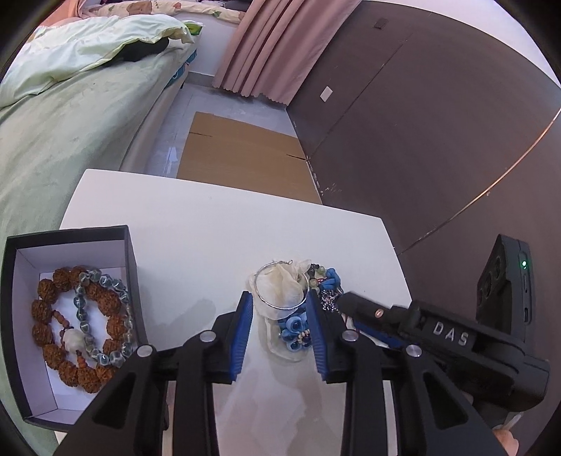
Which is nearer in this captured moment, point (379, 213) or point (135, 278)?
point (135, 278)

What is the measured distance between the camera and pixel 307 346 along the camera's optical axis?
179mm

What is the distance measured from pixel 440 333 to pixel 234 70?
63.60 inches

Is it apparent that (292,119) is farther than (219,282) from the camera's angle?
Yes

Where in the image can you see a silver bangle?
(280, 285)

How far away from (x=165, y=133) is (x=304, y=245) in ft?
3.25

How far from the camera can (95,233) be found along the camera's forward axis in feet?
0.32

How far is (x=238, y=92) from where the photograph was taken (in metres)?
1.26

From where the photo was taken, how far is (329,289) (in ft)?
0.66

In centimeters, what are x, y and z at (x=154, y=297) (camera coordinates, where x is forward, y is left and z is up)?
(14.6, 10.1, -4.5)

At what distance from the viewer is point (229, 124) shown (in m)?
1.10

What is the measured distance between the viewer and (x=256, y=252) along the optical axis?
214 mm

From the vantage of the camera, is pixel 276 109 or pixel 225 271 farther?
pixel 276 109

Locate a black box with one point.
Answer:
(70, 315)

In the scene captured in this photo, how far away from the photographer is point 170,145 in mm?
825

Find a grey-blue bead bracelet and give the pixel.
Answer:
(105, 315)

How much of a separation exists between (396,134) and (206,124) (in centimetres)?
94.8

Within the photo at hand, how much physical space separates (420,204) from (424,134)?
26.2 cm

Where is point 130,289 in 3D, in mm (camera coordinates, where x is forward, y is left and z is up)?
(92, 79, -26)

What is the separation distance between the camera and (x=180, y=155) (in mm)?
823

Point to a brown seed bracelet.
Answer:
[49,329]

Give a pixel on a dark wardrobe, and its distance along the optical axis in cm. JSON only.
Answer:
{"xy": [420, 122], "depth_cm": 58.1}

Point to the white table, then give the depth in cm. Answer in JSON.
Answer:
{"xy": [210, 228], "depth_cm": 20.3}
